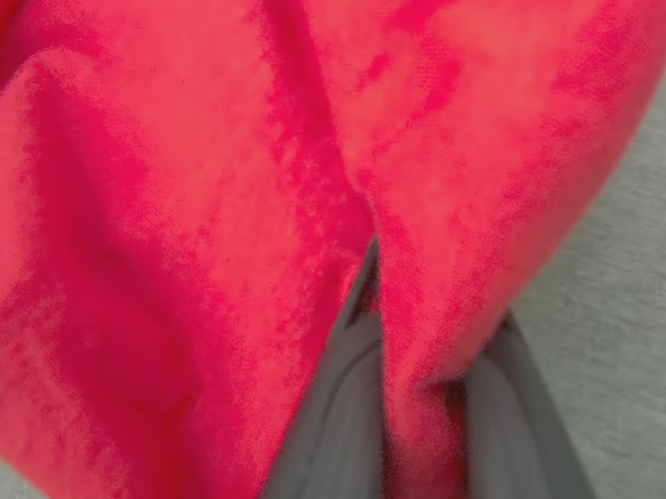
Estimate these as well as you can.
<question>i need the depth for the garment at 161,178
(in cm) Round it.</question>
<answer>17 centimetres</answer>
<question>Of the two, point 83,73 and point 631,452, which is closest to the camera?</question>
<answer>Point 631,452</answer>
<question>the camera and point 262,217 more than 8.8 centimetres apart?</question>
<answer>Yes</answer>
